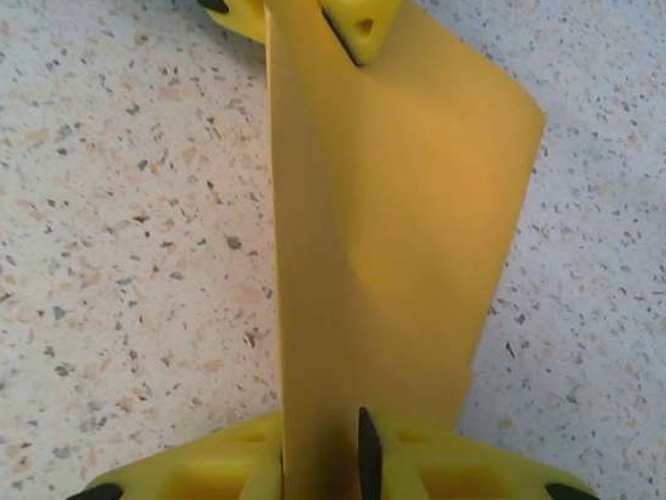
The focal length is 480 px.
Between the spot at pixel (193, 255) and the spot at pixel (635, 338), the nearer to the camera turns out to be the spot at pixel (193, 255).
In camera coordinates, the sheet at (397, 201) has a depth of 13.5 cm.
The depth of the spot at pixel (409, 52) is 15.4 cm.
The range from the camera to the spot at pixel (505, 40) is 18.3 cm.
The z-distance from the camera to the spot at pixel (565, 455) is 12.2 cm.
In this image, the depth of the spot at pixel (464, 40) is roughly 17.6 cm.
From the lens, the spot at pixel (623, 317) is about 14.5 cm away.
